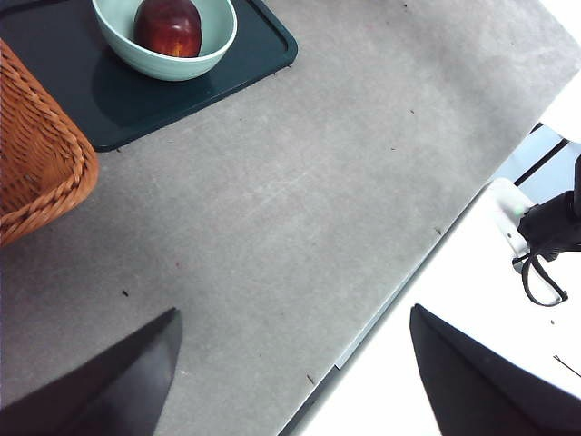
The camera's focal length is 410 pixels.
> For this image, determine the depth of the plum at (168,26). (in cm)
35.2 centimetres.
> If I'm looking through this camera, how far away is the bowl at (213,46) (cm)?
39.3 centimetres.
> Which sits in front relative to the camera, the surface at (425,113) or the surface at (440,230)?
The surface at (440,230).
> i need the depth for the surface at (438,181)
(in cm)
48.6 centimetres.
